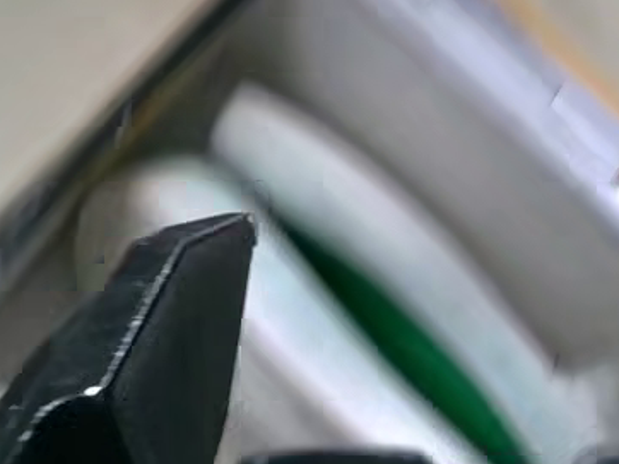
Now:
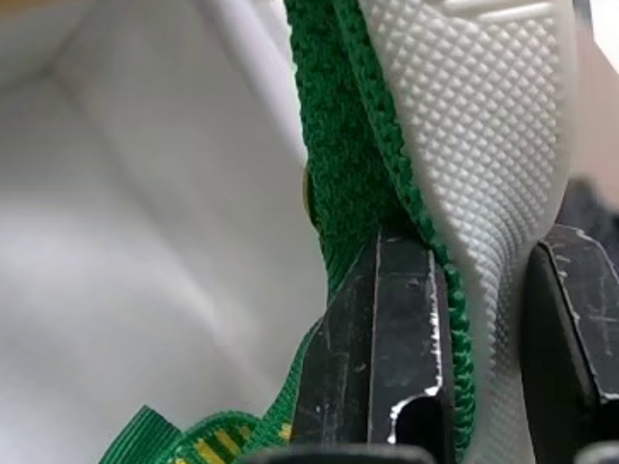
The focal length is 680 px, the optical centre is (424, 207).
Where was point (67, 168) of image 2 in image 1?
hidden
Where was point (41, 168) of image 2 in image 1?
hidden
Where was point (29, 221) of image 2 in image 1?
hidden
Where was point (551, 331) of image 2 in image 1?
on the gripper
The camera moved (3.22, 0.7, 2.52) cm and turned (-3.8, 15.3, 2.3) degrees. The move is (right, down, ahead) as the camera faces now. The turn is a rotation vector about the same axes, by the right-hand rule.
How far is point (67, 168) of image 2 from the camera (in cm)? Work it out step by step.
Same point in image 1: hidden, so can't triangulate
Depth ≈ 19.6 cm
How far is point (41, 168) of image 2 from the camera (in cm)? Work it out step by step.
Same point in image 1: hidden, so can't triangulate
Depth ≈ 19.1 cm
